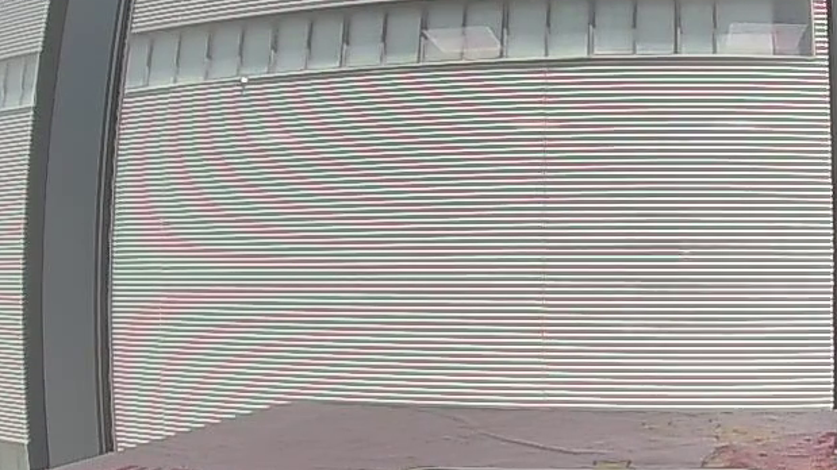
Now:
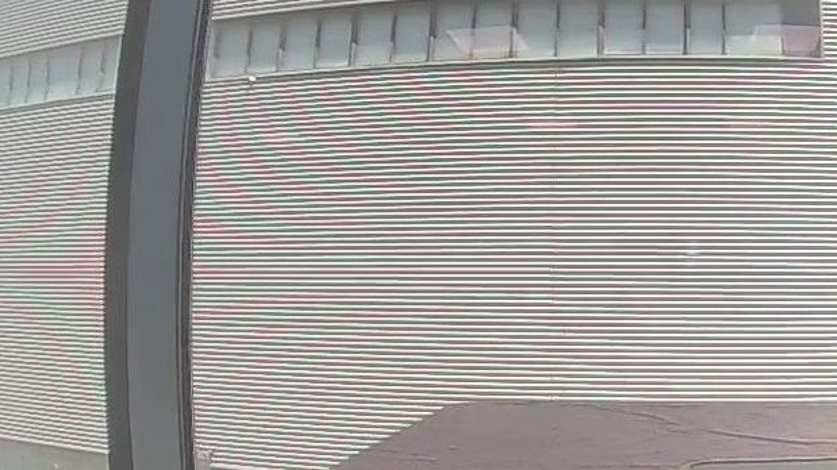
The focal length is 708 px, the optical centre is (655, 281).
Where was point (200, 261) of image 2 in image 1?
[121, 263]
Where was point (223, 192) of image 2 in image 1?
[142, 195]
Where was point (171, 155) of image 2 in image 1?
[90, 160]
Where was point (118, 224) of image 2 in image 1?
[37, 228]
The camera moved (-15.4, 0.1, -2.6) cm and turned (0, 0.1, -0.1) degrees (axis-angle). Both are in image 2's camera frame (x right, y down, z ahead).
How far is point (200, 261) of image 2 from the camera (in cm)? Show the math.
In image 1: (121, 263)
Lens distortion: too large to triangulate
Estimated depth ~ 104.6 cm
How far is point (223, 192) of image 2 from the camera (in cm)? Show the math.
In image 1: (142, 195)
Lens distortion: too large to triangulate
Estimated depth ~ 104.7 cm
